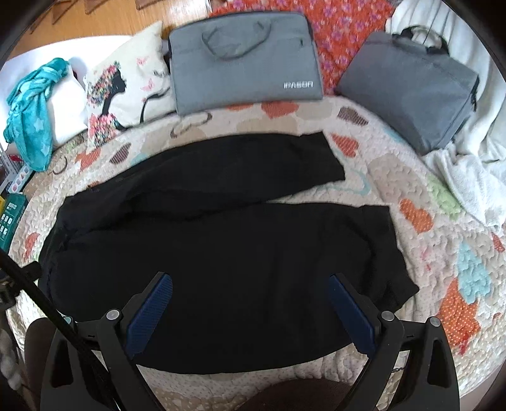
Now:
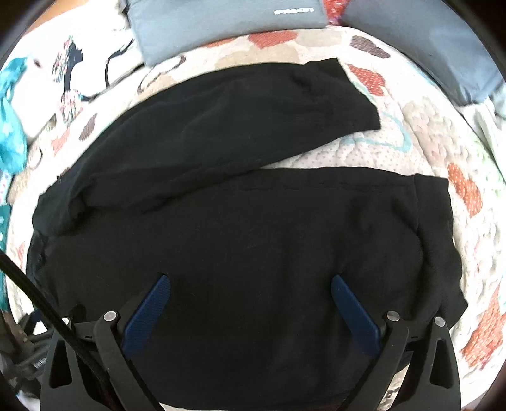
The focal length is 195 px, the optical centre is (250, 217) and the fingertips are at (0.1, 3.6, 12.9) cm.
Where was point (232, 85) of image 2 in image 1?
[250, 147]
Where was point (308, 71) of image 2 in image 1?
[301, 141]
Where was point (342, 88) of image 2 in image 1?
[322, 154]
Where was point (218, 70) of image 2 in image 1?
[239, 134]
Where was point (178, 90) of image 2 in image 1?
[209, 144]
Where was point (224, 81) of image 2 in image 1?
[242, 142]
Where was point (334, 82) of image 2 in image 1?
[317, 150]
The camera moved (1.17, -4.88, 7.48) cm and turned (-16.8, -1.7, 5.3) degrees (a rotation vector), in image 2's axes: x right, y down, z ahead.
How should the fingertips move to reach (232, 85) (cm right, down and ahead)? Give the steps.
Match in image 1: (250, 147)
Lens distortion: too large to triangulate
Depth by eye ≈ 15.8 cm
Right of the camera ≈ -1.7 cm
Down from the camera ≈ -12.9 cm
Offset = (right, down, depth) - fingertips = (-1.7, -12.9, 15.8) - (0.1, 3.6, 12.9) = (-1.8, -16.5, 2.9) cm
Between the fingers? no
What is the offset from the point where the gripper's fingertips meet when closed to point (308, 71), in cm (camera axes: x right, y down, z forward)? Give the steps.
Match in image 1: (301, 141)
Lens distortion: too large to triangulate
Depth by eye ≈ 15.1 cm
Right of the camera ≈ 6.0 cm
Down from the camera ≈ -14.9 cm
Offset = (right, down, depth) - fingertips = (6.0, -14.9, 15.1) - (0.1, 3.6, 12.9) = (5.9, -18.5, 2.2) cm
Between the fingers? no
